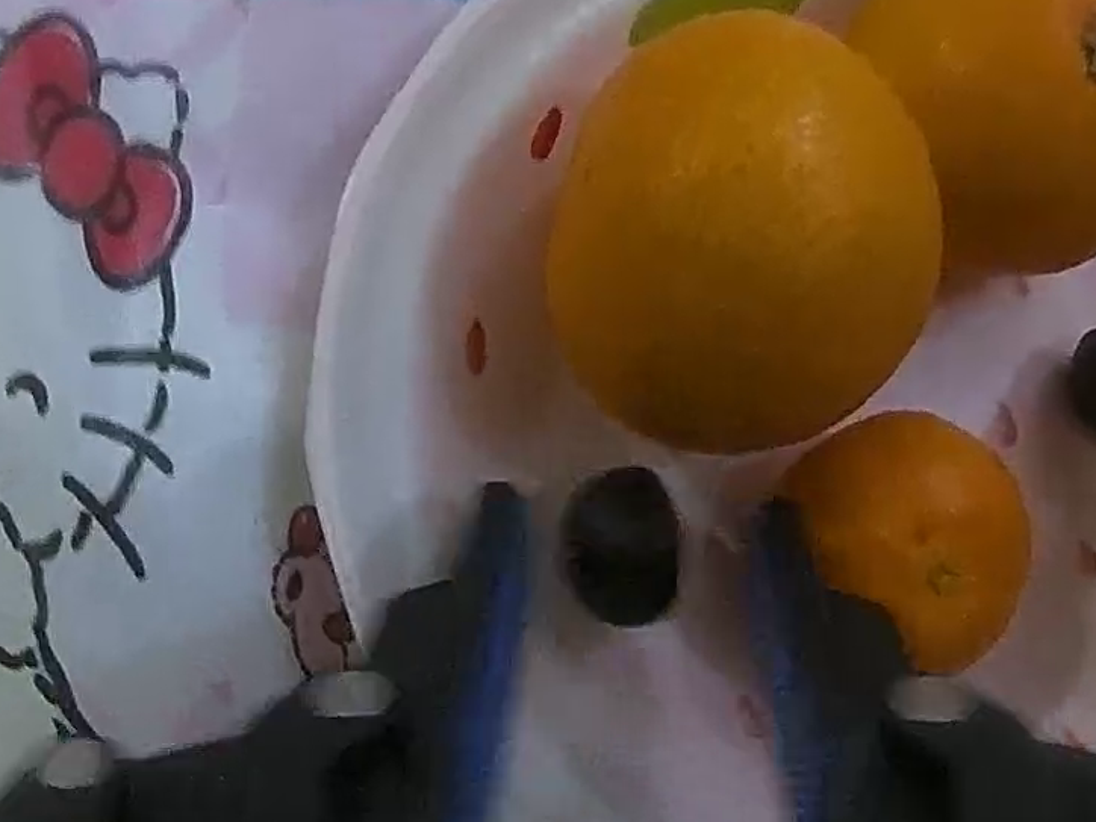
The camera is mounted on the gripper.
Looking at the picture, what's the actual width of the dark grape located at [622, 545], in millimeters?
~16 millimeters
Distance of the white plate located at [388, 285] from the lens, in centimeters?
~13.3 centimeters
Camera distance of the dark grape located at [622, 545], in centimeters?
~11.8 centimeters
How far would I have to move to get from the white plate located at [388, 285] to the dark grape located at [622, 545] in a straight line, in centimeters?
~5.1 centimeters
